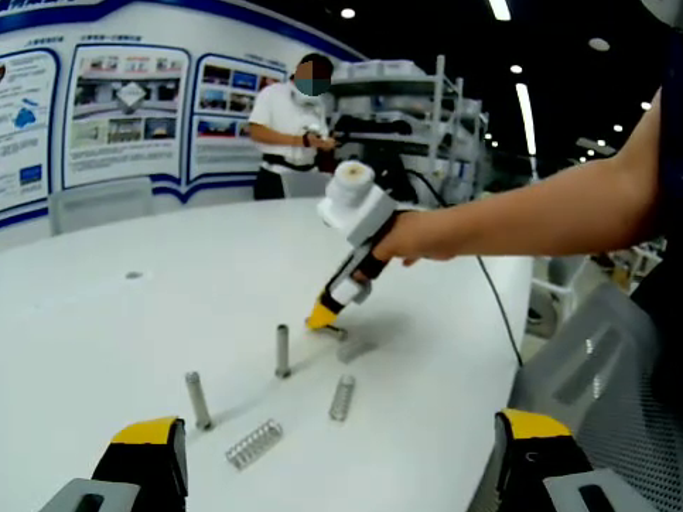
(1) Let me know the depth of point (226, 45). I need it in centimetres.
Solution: The depth is 197.2 centimetres.
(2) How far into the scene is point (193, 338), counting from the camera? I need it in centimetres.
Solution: I'd estimate 32.5 centimetres.
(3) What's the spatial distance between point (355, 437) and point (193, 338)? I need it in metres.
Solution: ~0.228 metres
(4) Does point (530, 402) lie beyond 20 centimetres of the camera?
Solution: Yes
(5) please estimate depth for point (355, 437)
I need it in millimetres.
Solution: Estimated at 221 millimetres.
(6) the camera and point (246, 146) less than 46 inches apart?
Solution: No
